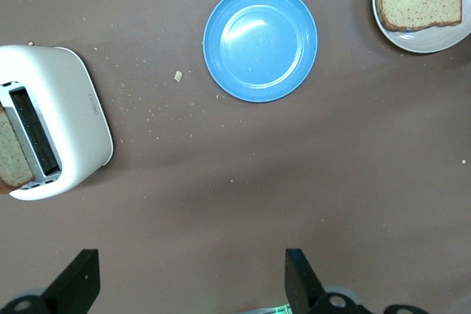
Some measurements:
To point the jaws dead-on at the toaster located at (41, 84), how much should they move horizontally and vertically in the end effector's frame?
left by 226 millimetres, then up by 110 millimetres
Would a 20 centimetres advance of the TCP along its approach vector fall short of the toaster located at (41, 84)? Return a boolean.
true
